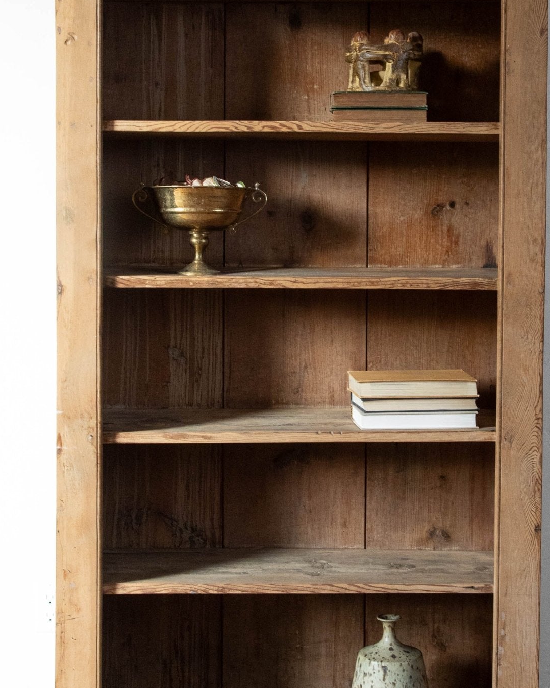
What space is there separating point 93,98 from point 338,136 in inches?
22.6

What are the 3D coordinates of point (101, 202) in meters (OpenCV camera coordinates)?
(-0.38, -0.31, 2.19)

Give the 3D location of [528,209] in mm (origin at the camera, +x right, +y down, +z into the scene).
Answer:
(561, -299, 2168)

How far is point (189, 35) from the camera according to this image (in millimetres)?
2474

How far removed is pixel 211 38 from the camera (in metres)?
2.47

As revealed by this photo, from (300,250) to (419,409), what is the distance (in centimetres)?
54

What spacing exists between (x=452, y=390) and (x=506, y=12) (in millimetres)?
844

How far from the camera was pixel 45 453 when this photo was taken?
259 cm

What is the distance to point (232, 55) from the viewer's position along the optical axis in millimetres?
2477

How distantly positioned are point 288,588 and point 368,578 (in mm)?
193

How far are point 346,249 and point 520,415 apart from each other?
63 cm

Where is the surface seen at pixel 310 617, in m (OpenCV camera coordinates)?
(0.09, 0.71, 2.56)

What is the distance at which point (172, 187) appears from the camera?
225 centimetres

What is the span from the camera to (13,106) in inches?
101

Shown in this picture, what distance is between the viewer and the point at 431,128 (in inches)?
85.8

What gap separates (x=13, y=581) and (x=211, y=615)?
53 centimetres

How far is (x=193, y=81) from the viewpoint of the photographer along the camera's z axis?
2477mm

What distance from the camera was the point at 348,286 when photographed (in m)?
2.17
